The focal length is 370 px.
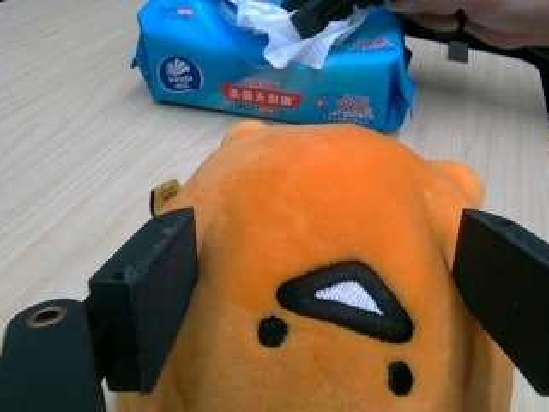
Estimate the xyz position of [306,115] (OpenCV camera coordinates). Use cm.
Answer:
(2.4, -6.8, 27.9)

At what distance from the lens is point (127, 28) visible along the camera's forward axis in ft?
1.34

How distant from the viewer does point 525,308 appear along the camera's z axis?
0.07 m

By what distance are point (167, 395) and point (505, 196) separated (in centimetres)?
24.5

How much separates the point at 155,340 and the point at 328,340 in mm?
36

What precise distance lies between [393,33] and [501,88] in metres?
0.16

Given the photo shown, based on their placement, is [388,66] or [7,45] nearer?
[388,66]

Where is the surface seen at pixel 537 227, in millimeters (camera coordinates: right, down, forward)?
(166, 14, 225)

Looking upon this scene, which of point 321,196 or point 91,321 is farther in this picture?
point 321,196

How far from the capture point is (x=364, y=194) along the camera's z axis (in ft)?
0.28

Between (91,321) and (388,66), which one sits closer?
(91,321)

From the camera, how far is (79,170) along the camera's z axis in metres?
0.25

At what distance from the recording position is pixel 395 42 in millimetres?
253

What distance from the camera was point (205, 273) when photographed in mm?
89

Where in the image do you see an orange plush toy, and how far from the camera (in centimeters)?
(333, 206), 8.6 centimeters

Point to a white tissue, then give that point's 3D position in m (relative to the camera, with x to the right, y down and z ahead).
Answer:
(299, 47), at (0.017, -0.105, 0.246)

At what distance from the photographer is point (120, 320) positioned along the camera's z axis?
0.203 feet

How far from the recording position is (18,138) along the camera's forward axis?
10.79 inches

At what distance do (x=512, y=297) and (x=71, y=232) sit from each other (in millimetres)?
218
